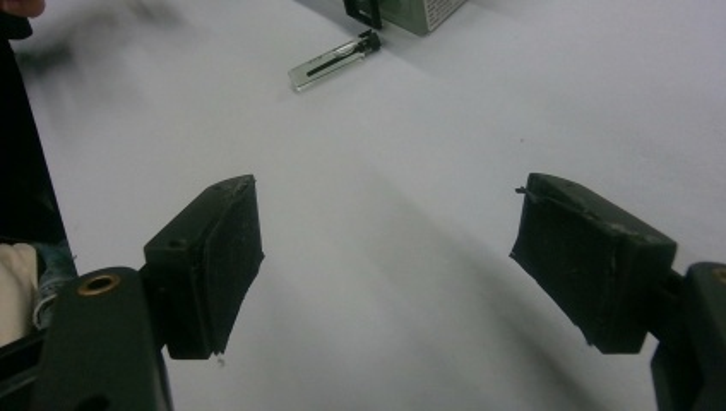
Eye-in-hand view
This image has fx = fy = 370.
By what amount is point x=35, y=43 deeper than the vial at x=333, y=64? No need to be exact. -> 16 cm.
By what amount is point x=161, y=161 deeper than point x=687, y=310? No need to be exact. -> 15 cm.
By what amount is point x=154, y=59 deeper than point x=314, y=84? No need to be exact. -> 7 cm.
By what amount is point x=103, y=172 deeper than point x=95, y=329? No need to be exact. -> 17 cm.
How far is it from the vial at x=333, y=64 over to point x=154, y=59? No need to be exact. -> 16 cm.
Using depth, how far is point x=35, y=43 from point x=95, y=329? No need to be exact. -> 44 cm.
